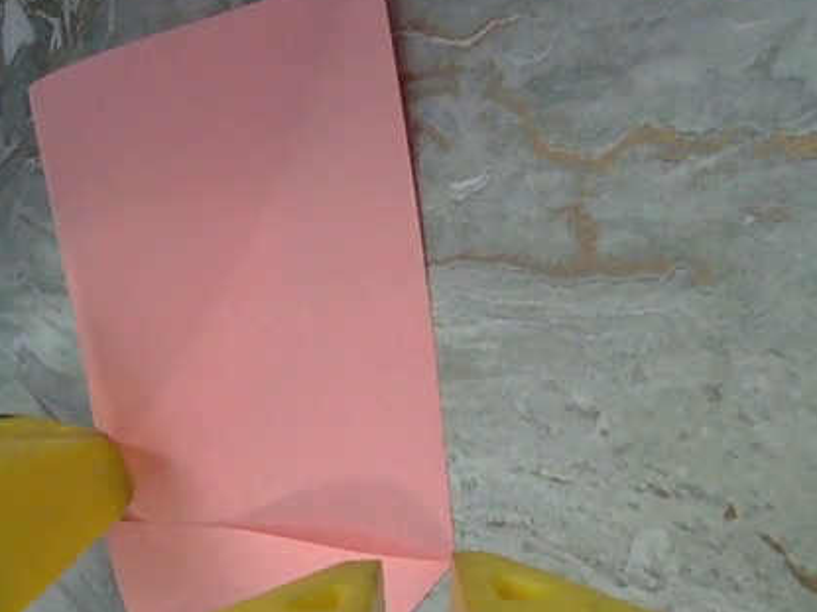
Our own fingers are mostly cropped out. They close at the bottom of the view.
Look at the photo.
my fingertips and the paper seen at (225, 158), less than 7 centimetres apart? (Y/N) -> N
